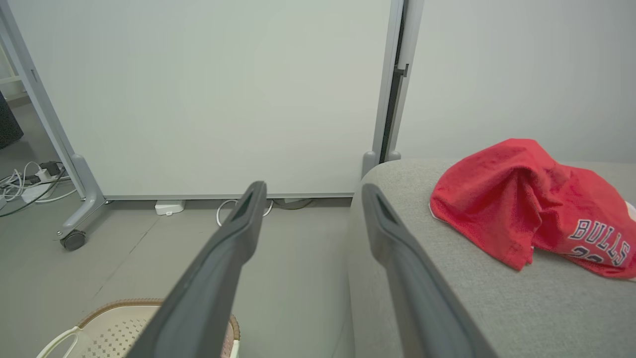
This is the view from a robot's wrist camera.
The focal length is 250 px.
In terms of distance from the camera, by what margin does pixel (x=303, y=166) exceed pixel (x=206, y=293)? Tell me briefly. The range offset of pixel (x=303, y=166) beyond pixel (x=206, y=293) is 28.5in.
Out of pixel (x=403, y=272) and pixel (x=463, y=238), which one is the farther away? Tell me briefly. Of the pair pixel (x=403, y=272) and pixel (x=463, y=238), the one farther out is pixel (x=463, y=238).
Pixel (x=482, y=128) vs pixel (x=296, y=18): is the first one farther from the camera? yes
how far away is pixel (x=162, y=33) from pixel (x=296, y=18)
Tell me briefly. The real-world distance between pixel (x=296, y=18) and pixel (x=162, y=33) is approximately 13.0in.
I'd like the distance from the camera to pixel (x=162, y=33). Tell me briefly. From where the picture was taken, pixel (x=162, y=33) is about 22.8in away.
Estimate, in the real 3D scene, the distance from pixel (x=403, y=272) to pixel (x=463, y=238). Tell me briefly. The straight-line distance between pixel (x=403, y=272) and pixel (x=463, y=238) is 10.6in.
